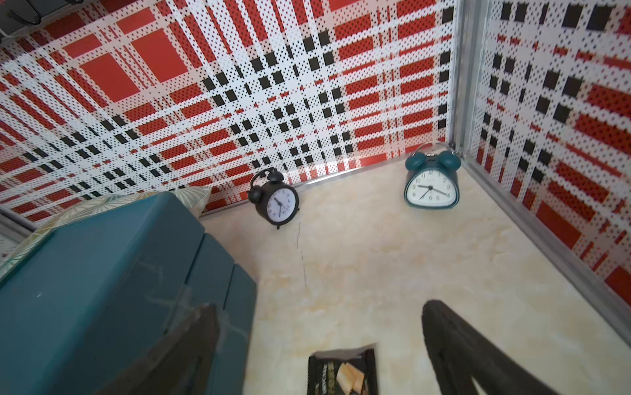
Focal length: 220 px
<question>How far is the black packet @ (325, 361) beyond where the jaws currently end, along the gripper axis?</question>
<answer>Roughly 10.0 centimetres ahead of the tips.</answer>
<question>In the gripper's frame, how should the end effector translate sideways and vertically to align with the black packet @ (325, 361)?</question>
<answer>The gripper should go 0.9 centimetres to the right and 21.4 centimetres down.</answer>
